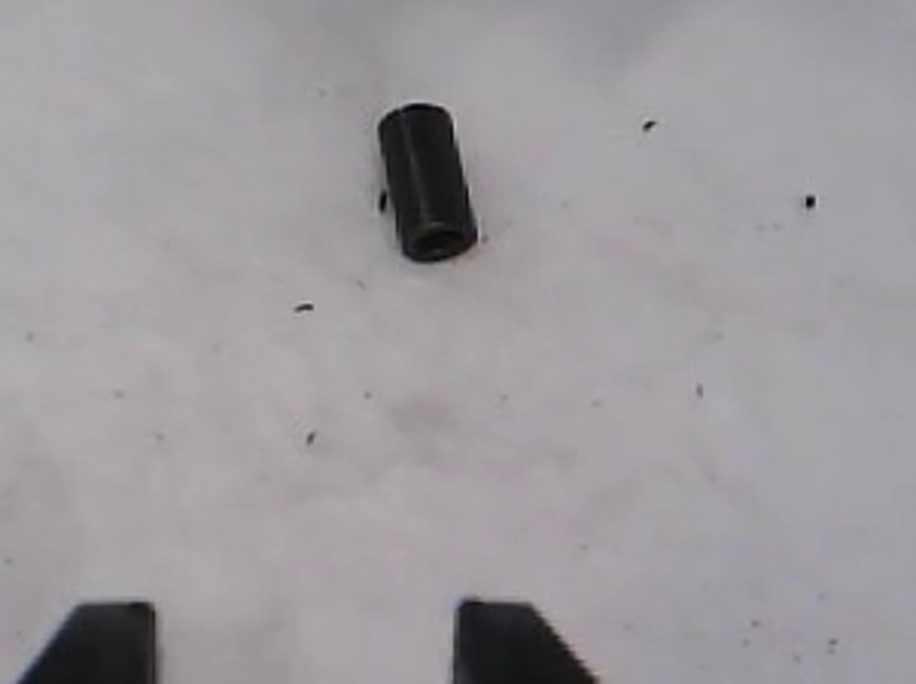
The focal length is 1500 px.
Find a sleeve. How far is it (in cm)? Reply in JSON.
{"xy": [430, 183], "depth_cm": 33.9}
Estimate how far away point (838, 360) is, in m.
0.35
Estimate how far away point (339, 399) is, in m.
0.33
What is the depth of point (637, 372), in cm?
34.3
